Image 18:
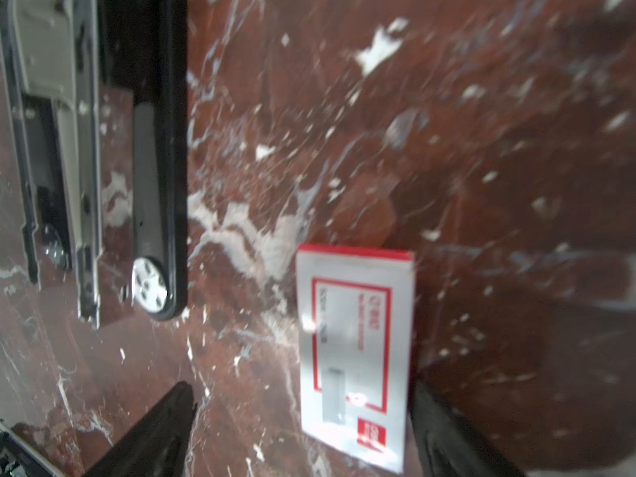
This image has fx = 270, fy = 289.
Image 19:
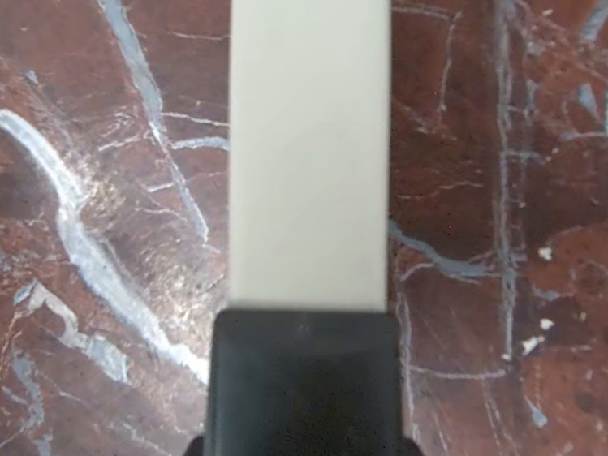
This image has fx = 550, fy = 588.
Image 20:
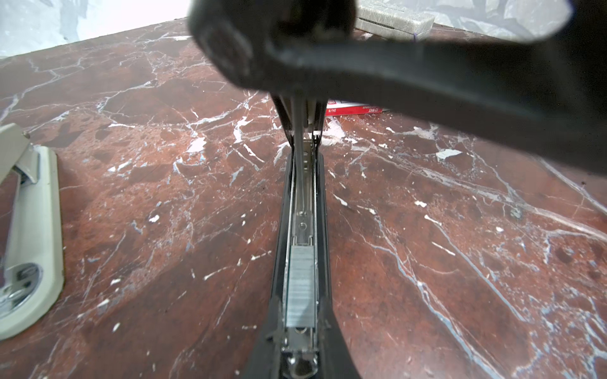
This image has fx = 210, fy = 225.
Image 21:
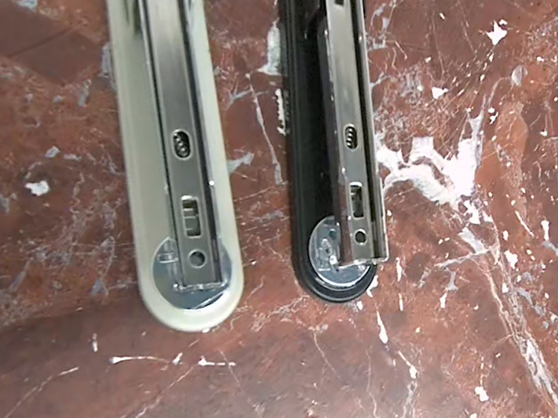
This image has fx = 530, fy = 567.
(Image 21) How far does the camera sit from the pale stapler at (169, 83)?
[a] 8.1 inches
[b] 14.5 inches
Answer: a
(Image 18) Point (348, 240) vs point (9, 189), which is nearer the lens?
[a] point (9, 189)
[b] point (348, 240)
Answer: b
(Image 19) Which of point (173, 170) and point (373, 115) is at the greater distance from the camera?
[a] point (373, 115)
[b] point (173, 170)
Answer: b
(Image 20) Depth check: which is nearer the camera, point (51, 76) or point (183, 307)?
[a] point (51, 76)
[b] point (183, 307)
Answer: b
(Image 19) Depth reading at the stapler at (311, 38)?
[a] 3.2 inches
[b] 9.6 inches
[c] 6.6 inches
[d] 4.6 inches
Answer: a
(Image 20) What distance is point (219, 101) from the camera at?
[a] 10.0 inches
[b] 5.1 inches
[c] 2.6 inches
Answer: a
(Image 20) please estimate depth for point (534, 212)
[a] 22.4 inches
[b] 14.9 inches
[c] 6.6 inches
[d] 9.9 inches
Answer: c
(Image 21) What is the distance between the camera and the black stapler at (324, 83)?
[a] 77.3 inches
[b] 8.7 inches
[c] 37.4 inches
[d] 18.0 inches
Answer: b
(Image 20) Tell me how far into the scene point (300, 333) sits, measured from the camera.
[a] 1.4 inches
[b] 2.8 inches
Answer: b
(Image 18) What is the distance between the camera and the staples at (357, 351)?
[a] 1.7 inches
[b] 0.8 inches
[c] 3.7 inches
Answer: c
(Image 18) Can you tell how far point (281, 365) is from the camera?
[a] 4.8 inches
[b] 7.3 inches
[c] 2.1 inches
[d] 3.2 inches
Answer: a
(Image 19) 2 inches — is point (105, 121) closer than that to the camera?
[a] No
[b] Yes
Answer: a
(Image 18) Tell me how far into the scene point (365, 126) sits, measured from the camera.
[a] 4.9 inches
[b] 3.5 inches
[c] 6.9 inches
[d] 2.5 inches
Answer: b
